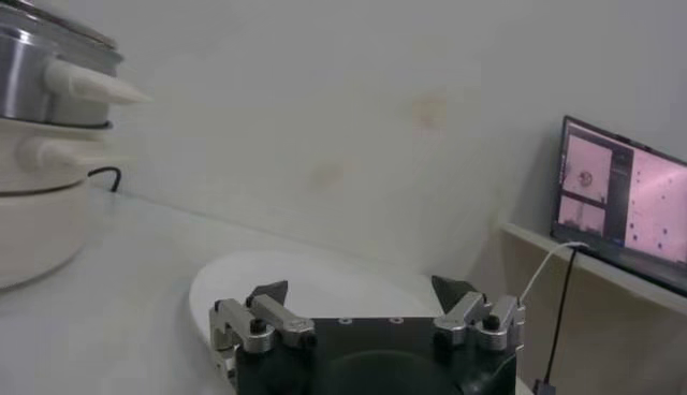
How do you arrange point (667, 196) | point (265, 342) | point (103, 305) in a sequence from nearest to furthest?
point (265, 342), point (103, 305), point (667, 196)

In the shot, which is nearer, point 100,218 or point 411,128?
point 100,218

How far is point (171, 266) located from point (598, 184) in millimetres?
805

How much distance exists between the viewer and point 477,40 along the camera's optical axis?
697 mm

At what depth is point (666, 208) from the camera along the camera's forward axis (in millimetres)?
767

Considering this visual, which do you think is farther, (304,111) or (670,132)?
(670,132)

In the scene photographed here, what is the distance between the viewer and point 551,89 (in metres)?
0.75

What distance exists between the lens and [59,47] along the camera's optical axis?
0.27 meters

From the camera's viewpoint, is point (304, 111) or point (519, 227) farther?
point (519, 227)

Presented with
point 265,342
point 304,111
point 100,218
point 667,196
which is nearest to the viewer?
point 265,342

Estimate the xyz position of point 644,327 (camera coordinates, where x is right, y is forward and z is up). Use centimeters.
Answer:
(74.8, 87.7, -31.0)

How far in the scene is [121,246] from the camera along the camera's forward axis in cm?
44.3

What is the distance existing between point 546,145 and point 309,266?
59.4cm

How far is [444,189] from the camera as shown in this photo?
74.5cm

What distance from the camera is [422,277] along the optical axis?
2.395 ft

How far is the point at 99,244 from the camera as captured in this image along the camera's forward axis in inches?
16.96

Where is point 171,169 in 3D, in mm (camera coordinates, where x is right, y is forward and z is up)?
(-315, 634, 63)

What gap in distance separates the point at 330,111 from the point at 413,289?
1.197ft

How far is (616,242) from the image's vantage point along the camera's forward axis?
71.7 centimetres

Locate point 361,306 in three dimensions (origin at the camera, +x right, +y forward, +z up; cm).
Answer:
(2.1, 48.7, -14.1)

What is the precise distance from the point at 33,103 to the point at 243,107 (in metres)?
0.39

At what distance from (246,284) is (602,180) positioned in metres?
0.74

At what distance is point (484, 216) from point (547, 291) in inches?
8.31
